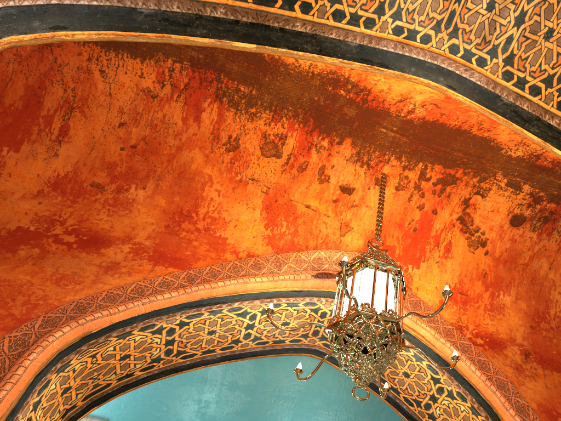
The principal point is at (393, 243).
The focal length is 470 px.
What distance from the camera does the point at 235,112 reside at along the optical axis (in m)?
4.18

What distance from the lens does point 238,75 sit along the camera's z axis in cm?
393

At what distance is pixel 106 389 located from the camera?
3896 mm

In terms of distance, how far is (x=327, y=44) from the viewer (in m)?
2.72

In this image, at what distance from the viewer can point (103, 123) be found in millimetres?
4105

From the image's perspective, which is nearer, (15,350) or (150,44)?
(15,350)

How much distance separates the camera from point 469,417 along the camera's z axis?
4.28 meters

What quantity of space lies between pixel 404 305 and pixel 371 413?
219 centimetres

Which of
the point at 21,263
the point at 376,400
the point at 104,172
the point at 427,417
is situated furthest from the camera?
the point at 376,400

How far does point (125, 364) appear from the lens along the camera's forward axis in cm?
386

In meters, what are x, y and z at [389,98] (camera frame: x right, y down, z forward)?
(-0.05, -1.19, 3.83)

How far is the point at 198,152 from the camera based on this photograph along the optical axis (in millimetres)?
4271

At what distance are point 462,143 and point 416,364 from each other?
2.11 m

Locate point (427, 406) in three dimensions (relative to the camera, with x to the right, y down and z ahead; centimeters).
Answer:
(37, 161, 464)

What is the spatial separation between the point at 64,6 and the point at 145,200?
2.42m

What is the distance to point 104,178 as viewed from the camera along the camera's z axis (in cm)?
406

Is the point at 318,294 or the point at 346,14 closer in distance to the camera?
the point at 346,14

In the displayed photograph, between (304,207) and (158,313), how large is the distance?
5.11 ft

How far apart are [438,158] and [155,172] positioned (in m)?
2.57

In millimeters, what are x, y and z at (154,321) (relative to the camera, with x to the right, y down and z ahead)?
(-1882, 616, 3707)

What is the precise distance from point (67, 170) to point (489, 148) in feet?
12.0

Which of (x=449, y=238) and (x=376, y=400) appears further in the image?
(x=376, y=400)

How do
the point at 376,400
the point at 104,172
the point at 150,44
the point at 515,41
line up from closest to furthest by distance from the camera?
the point at 515,41, the point at 150,44, the point at 104,172, the point at 376,400
